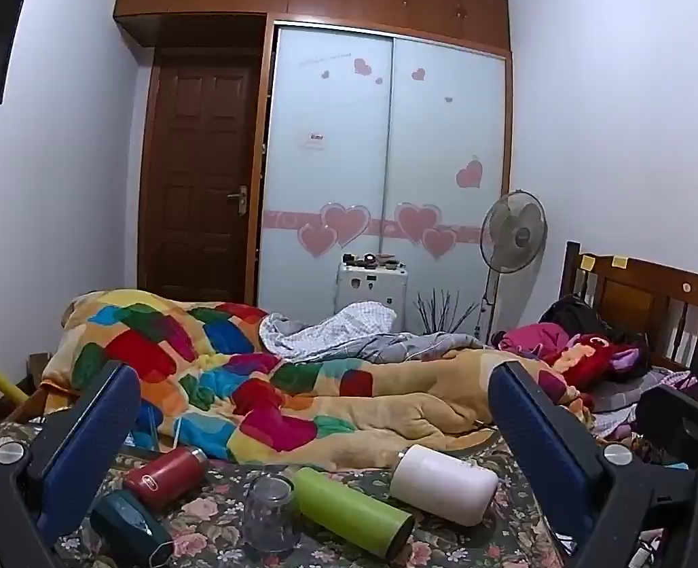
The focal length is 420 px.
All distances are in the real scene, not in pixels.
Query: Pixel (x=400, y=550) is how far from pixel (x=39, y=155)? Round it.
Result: 7 feet
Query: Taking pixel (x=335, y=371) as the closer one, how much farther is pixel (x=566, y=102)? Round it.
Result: 2 feet
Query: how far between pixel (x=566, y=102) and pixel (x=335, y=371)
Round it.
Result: 6 feet
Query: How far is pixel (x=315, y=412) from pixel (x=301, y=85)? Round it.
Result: 6 feet
